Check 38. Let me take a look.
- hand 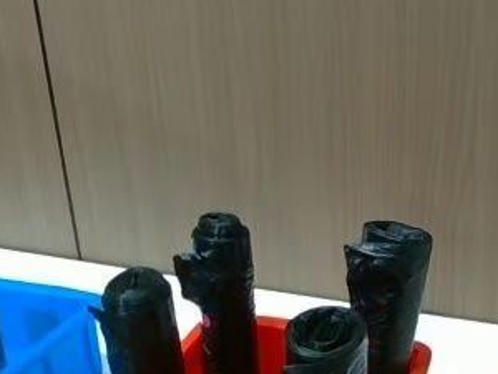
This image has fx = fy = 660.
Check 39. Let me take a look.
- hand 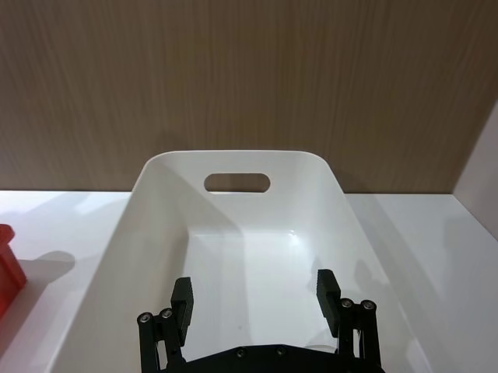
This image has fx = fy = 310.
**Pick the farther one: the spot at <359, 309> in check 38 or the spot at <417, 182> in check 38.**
the spot at <417, 182> in check 38

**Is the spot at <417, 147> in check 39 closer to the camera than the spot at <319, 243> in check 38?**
yep

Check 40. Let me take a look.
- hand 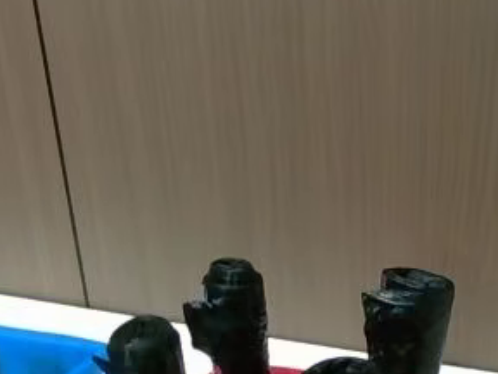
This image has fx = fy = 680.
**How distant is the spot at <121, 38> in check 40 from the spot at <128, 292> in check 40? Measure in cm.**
26.5 centimeters

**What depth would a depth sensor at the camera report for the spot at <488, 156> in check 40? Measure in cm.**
54.7 centimeters

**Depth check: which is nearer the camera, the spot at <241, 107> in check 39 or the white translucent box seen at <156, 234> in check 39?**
the white translucent box seen at <156, 234> in check 39

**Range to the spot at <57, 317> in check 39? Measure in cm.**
30.4 centimeters

